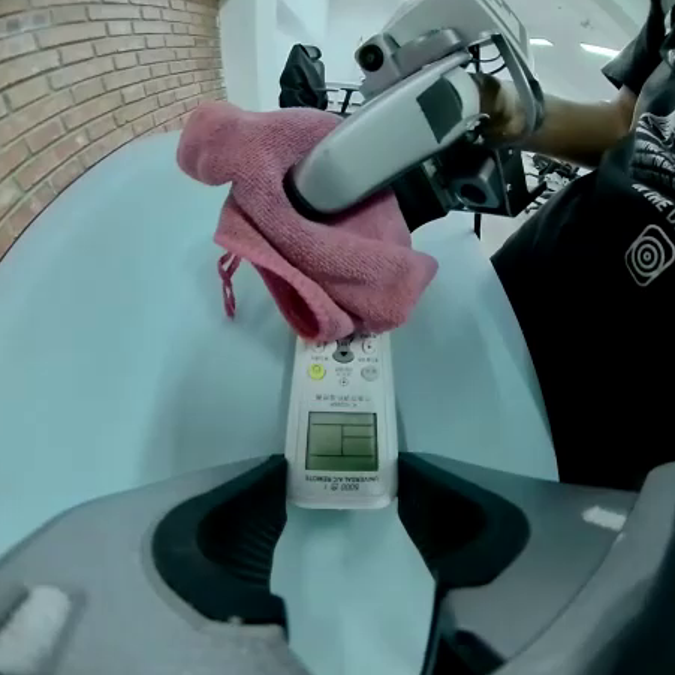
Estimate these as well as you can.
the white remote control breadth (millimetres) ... 38
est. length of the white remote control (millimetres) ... 59
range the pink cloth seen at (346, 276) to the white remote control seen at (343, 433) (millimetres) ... 57
